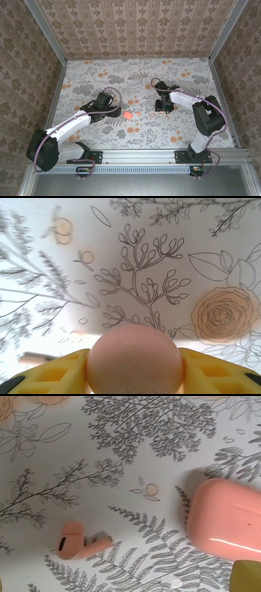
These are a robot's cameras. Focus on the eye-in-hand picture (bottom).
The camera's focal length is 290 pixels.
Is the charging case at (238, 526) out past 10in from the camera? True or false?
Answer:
false
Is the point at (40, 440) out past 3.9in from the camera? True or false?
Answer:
true
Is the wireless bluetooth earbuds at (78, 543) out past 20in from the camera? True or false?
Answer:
false
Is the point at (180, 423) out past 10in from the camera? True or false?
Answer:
false
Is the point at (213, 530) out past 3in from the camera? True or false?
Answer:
true
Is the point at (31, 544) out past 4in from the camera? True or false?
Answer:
true
